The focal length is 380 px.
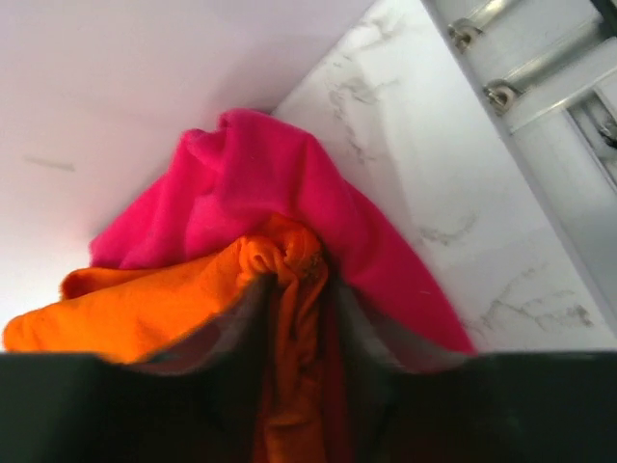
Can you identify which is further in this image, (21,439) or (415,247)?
(415,247)

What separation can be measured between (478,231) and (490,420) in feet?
0.330

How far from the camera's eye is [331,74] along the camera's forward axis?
0.165 meters

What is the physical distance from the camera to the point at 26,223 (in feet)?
0.715

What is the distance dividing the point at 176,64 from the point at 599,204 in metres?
0.156

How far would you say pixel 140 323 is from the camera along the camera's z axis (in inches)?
6.17

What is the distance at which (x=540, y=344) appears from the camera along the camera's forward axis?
108mm

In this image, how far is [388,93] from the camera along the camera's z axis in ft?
0.477

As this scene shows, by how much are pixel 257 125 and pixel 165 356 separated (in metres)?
0.079

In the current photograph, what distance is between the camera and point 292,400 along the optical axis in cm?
11.6

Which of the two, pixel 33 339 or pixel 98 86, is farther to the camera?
pixel 33 339

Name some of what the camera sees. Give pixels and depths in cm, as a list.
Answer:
- orange t-shirt (145, 309): 15.5 cm
- pink t-shirt (260, 174): 12.1 cm

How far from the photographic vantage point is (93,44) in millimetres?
131

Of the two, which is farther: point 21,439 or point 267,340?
point 267,340

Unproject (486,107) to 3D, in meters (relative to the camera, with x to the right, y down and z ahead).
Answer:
(0.059, -0.041, 0.123)

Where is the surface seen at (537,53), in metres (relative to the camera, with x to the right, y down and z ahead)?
(0.078, -0.061, 0.127)

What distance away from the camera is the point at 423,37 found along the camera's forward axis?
136 millimetres

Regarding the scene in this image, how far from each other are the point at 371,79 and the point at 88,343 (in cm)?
17.5
